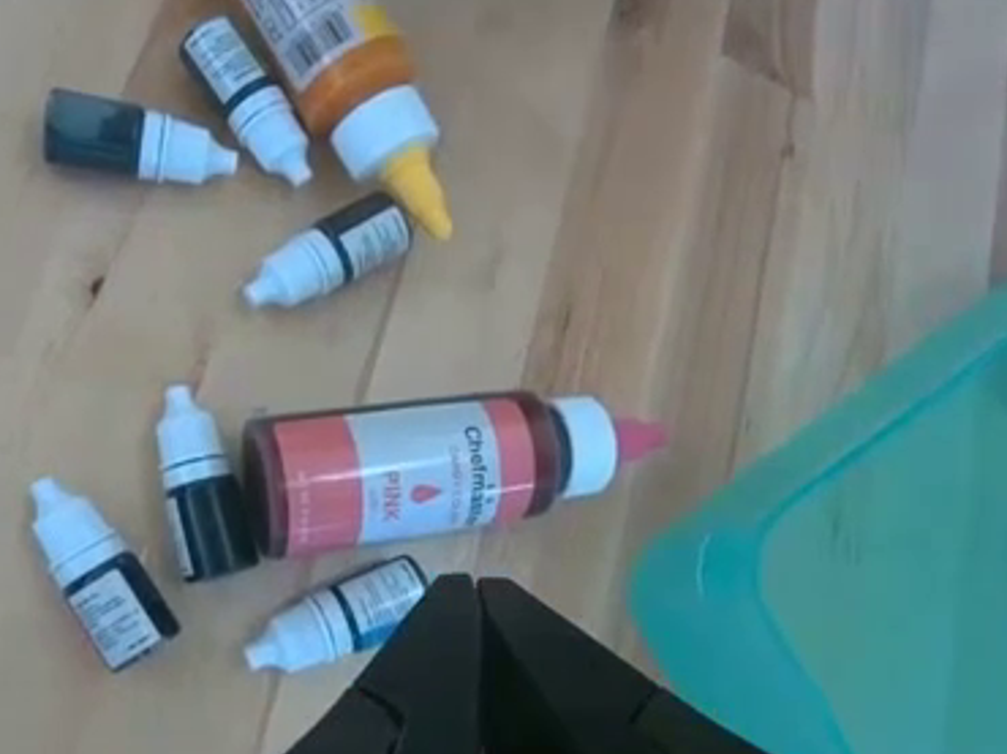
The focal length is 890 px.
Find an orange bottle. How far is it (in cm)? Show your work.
Pixel: (336, 42)
Edge pixels: (302, 117), (409, 58)
Apparent span = sqrt((409 - 302)^2 + (117 - 58)^2) = 122 px
Real span ≈ 3.3 cm
Depth = focal length * real span / apparent span = 890 * 3.3 / 122 = 24.1 cm
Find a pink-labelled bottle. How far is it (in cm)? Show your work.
Pixel: (406, 469)
Edge pixels: (446, 397), (462, 530)
Apparent span = sqrt((462 - 446)^2 + (530 - 397)^2) = 134 px
Real span ≈ 3.4 cm
Depth = focal length * real span / apparent span = 890 * 3.4 / 134 = 22.6 cm
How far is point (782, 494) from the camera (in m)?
0.218
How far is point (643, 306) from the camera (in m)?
0.285
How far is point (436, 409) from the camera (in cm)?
22.4
